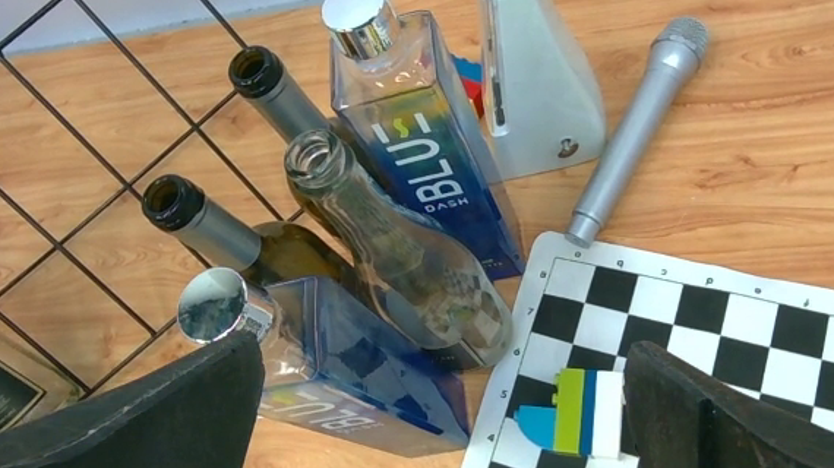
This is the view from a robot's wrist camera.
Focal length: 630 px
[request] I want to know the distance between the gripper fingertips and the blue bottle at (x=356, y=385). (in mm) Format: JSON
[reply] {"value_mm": 178}
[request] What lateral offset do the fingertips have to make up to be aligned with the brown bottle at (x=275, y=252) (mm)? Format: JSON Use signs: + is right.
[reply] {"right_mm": -108}
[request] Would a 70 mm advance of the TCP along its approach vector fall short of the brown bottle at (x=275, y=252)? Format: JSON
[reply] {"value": true}
